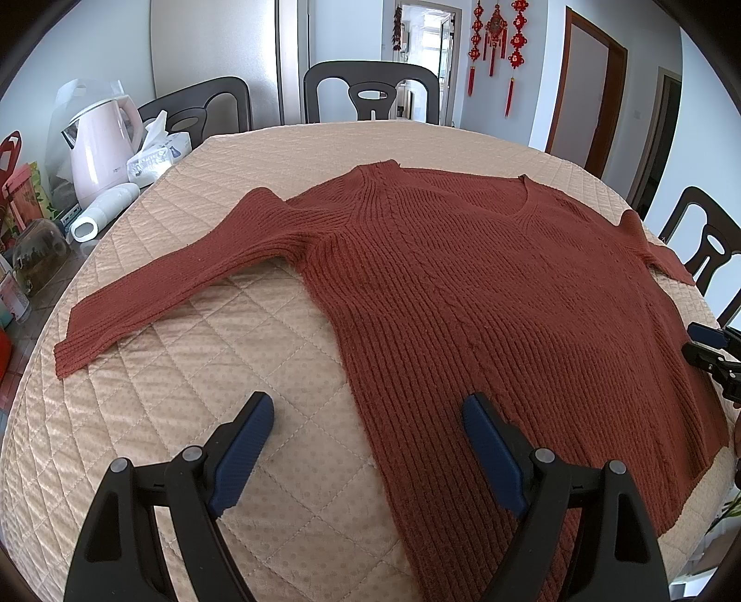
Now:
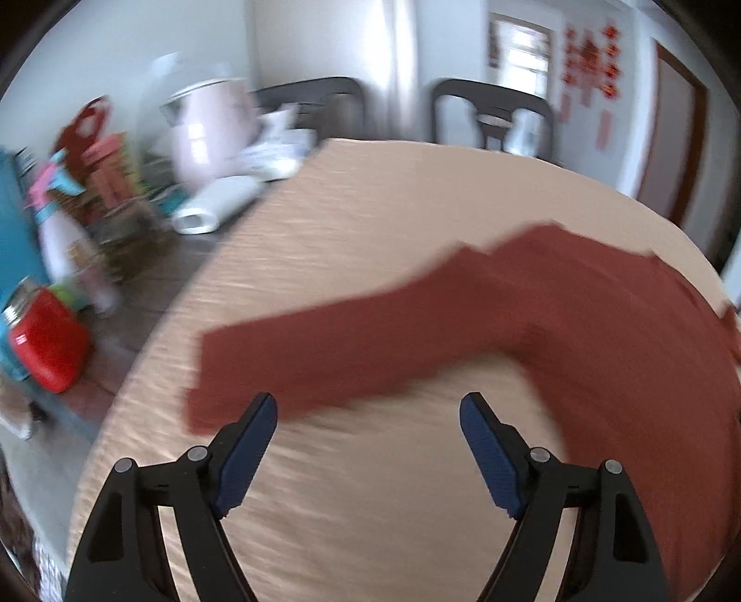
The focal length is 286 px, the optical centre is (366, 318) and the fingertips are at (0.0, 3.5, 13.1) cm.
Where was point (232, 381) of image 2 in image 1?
[86, 331]
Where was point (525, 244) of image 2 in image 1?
[339, 180]
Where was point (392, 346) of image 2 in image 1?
[180, 280]
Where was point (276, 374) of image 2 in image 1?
[111, 317]
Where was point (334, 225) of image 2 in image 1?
[186, 206]
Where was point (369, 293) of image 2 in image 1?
[186, 246]
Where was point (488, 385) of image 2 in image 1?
[261, 297]
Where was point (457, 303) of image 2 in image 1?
[238, 236]
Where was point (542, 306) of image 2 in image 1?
[328, 222]
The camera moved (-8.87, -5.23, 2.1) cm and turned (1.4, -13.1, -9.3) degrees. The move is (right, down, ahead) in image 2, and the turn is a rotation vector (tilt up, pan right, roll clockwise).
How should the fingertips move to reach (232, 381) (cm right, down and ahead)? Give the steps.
Same point in image 1: (86, 331)
Lens distortion: too large to triangulate
Depth by eye: about 15.0 cm
Right of the camera: about -7.8 cm
Down from the camera: about 3.7 cm
From the fingertips = (right, down, depth) - fingertips = (-7.8, 3.7, 15.0) - (0.0, 3.5, 13.1) = (-7.8, 0.2, 1.9) cm
Between the fingers? no
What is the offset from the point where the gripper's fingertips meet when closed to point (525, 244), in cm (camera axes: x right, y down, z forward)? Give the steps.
Same point in image 1: (339, 180)
Lens distortion: too large to triangulate
Depth by eye: about 23.1 cm
Right of the camera: about 14.8 cm
Down from the camera: about -6.9 cm
From the fingertips = (right, down, depth) - fingertips = (14.8, -6.9, 23.1) - (0.0, 3.5, 13.1) = (14.8, -10.4, 10.0) cm
Between the fingers? no
